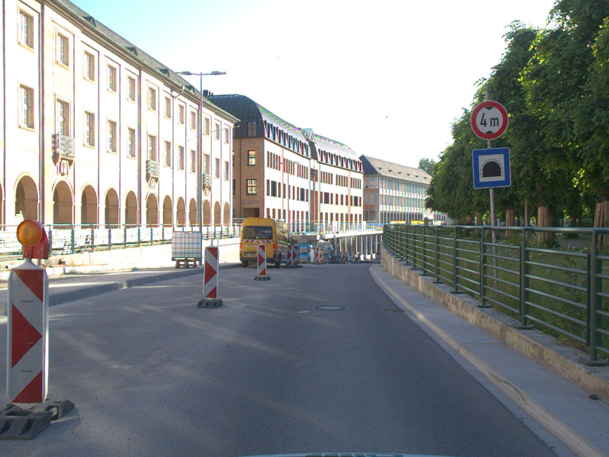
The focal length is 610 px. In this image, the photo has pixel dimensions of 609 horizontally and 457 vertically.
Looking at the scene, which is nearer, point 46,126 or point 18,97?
point 18,97

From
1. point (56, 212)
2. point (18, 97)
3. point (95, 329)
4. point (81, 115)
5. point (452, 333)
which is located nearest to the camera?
point (452, 333)

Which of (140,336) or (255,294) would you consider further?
(255,294)

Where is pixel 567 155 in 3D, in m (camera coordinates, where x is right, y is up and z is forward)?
(9.46, 2.50, 21.87)

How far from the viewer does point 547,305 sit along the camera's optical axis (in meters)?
7.67

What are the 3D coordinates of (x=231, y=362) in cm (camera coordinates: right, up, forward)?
(-84, -148, 713)

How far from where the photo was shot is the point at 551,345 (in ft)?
21.6

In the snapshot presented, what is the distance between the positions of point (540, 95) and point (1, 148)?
80.0 feet

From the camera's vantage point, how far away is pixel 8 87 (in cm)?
3032

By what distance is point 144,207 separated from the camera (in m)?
48.0

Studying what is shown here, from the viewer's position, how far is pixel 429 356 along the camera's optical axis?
25.1 feet

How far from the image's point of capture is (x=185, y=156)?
57655 mm

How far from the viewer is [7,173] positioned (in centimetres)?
3025

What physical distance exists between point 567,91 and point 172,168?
129 feet

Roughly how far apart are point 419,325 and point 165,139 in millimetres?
45529

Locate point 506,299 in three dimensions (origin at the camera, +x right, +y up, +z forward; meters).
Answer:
(3.07, -1.03, 9.25)

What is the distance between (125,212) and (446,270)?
3455cm

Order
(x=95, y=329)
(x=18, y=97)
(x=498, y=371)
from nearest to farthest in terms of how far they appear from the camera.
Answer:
1. (x=498, y=371)
2. (x=95, y=329)
3. (x=18, y=97)

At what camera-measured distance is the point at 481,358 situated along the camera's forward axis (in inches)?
279

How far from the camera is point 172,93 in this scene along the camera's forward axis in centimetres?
5438

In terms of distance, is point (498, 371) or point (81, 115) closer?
point (498, 371)

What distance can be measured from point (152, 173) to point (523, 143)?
33.5 m

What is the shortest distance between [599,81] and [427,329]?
11.1m
